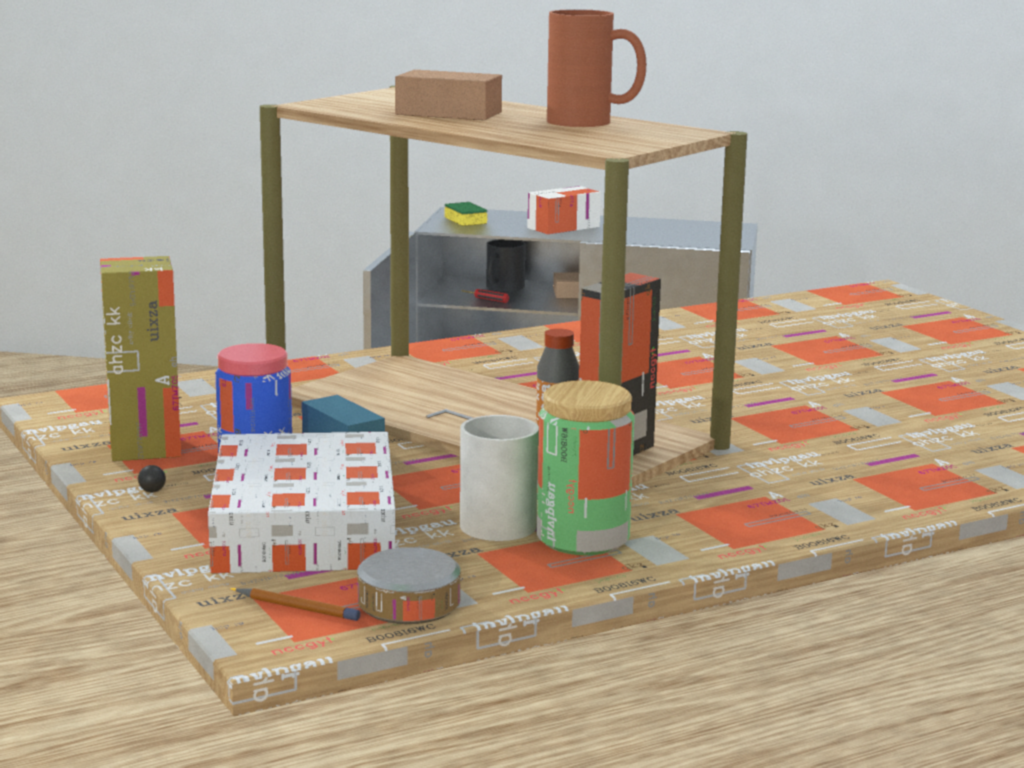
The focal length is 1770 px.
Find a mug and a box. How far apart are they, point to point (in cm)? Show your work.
Mug: at (586, 67), depth ≈ 175.9 cm
Box: at (300, 502), depth ≈ 153.6 cm
Gap in the image plane ≈ 48.9 cm
Depth gap = 175.9 − 153.6 = 22.3 cm
Distance = √(gap in the image plane² + depth gap²) = √(48.9² + 22.3²) = 53.7 cm
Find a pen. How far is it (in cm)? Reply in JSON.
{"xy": [300, 603], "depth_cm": 145.5}
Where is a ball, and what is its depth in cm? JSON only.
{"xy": [151, 478], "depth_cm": 169.1}
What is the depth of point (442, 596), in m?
1.44
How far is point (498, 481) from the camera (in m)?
1.59
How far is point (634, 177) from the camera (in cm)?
467.1
